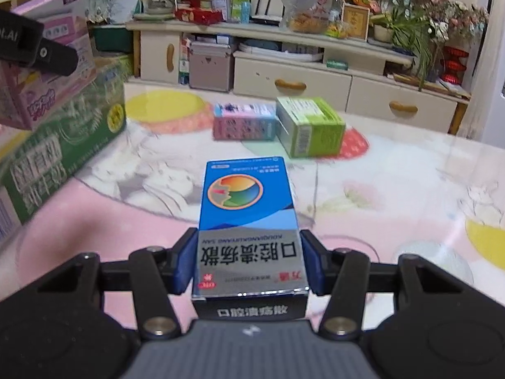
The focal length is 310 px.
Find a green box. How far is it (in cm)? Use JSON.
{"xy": [310, 129], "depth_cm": 35.6}
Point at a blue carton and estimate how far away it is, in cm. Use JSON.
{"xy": [251, 275], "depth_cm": 10.5}
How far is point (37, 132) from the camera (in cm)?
24.0
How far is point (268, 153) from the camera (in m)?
0.379
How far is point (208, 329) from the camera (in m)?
0.055
